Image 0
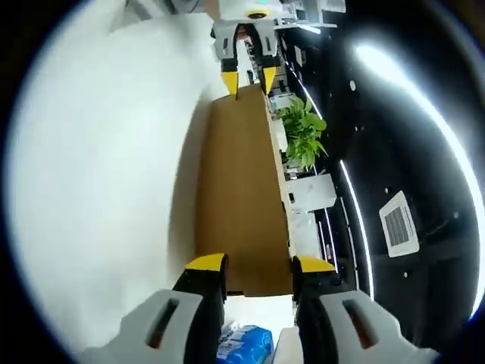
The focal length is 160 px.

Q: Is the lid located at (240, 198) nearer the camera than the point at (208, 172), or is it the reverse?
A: The closer one is the lid located at (240, 198).
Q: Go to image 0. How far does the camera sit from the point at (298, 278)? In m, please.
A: 0.081 m, roughly.
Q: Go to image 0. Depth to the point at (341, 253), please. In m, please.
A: Estimated at 4.762 m.
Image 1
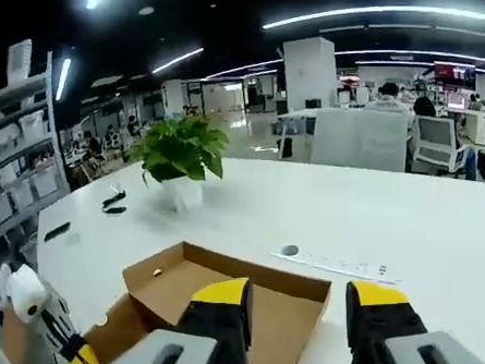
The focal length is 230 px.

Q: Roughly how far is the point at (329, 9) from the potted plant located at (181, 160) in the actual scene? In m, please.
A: Somewhere around 3.629 m.
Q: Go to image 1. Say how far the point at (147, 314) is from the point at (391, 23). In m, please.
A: The distance is about 5.292 m.
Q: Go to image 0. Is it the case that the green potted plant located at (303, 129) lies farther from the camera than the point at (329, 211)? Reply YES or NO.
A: NO
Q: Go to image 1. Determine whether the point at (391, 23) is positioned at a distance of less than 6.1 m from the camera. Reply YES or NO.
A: YES
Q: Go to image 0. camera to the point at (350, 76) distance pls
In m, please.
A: Somewhere near 2.300 m.
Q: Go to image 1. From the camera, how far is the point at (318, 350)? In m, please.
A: I'd estimate 0.264 m.
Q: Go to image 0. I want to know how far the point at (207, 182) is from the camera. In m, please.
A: Roughly 0.171 m from the viewpoint.
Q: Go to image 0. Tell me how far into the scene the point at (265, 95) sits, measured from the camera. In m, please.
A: 0.215 m or so.
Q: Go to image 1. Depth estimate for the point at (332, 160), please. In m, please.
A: I'd say 1.019 m.
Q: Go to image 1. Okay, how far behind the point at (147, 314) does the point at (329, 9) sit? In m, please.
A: Depth difference is 2.372 m.
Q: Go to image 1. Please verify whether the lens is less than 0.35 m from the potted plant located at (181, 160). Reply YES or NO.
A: NO
